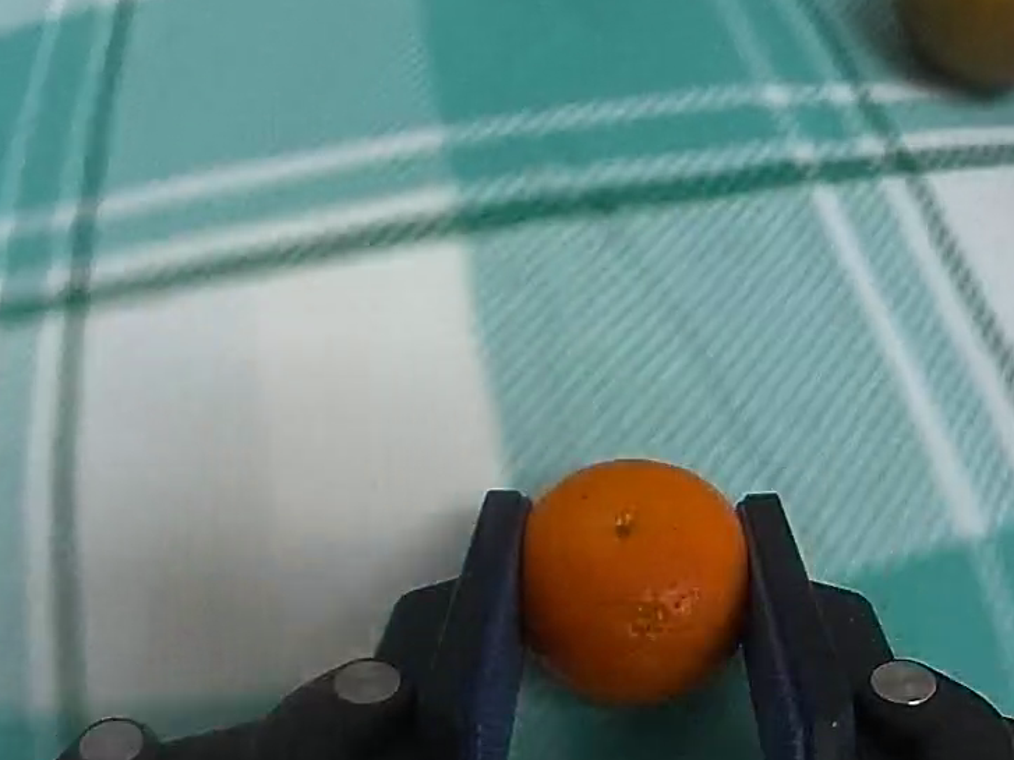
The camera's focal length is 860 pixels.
| the bright orange seen at (635, 579) - width | 2.6 cm |
| depth at the bright orange seen at (635, 579) | 9.2 cm |
